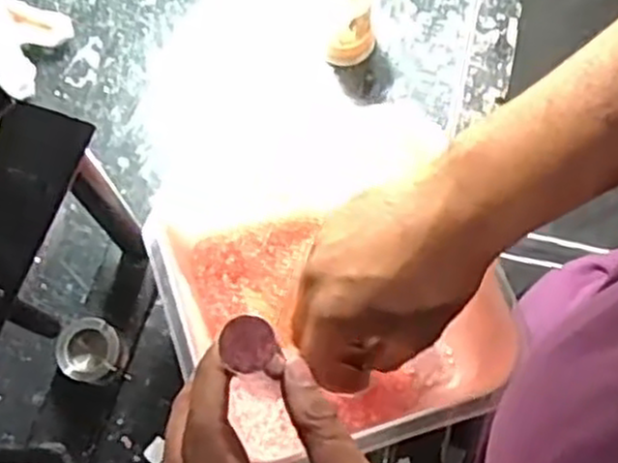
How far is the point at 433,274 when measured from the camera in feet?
1.193

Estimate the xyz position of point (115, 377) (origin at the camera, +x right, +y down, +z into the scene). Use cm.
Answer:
(-11.9, 9.0, 47.3)

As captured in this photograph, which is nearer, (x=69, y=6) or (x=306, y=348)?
(x=306, y=348)

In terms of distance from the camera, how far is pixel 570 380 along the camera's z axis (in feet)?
0.868

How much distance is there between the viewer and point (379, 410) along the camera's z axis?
1.495 feet

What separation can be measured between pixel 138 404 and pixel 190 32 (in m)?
0.263

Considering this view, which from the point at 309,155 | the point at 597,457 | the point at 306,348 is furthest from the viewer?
the point at 309,155

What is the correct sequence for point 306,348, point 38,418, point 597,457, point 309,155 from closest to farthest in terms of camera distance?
point 597,457
point 306,348
point 38,418
point 309,155

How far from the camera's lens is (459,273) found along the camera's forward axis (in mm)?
365

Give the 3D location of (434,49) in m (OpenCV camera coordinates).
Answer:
(0.088, -0.127, 0.541)

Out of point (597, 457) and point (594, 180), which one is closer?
point (597, 457)

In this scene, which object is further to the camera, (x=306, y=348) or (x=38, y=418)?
(x=38, y=418)

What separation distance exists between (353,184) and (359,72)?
83 mm

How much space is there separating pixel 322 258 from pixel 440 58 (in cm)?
22.4

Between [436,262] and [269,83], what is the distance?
0.237 m

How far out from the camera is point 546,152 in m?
0.339

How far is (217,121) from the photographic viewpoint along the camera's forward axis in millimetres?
539

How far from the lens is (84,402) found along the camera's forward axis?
0.470 metres

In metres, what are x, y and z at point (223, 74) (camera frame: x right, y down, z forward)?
(-0.061, -0.112, 0.547)

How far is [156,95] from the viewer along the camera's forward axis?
538mm

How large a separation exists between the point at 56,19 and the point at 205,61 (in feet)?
0.349

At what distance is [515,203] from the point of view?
1.152 ft

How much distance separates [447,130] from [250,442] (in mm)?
243
